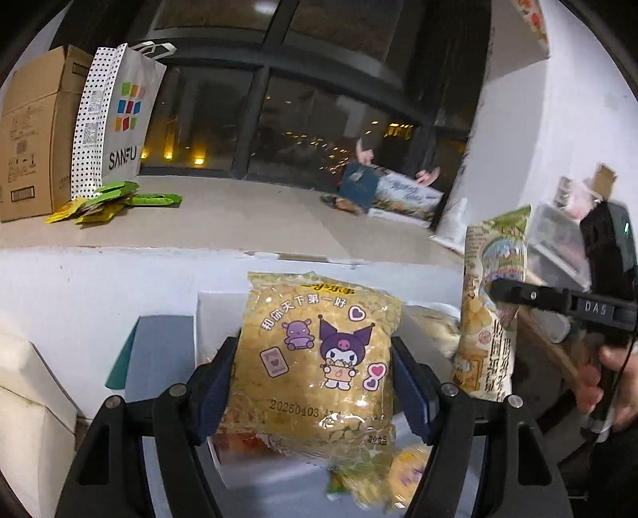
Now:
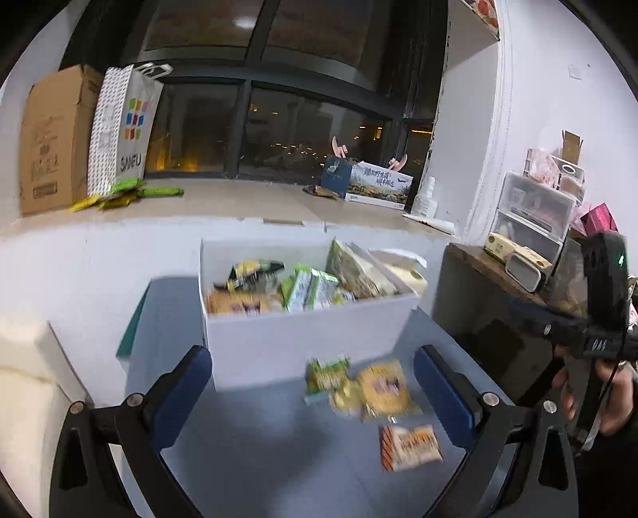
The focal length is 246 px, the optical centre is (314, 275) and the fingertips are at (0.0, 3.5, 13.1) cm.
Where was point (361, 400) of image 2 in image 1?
[387, 495]
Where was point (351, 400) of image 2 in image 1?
[376, 495]
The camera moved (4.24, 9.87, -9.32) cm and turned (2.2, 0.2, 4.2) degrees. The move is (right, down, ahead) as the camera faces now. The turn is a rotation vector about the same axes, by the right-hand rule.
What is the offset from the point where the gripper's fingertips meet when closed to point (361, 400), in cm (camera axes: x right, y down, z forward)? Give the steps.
Same point in image 1: (387, 495)
Lens distortion: too large to triangulate
Depth by eye ≈ 28.0 cm
Right of the camera ≈ 6.0 cm
Down from the camera ≈ 15.8 cm
Offset = (right, down, depth) - fingertips = (6.0, 15.8, 28.0) - (0.0, 3.5, 13.1) = (6.0, 12.3, 14.9) cm
Is that point where the fingertips would close? no
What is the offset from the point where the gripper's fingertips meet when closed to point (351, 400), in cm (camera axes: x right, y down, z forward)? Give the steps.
Same point in image 1: (376, 495)
Lens distortion: too large to triangulate
Depth by eye ≈ 27.7 cm
Right of the camera ≈ 4.6 cm
Down from the camera ≈ 15.7 cm
Offset = (right, down, depth) - fingertips = (4.6, 15.7, 27.7) - (0.0, 3.5, 13.1) = (4.6, 12.2, 14.6) cm
Is that point where the fingertips would close? no
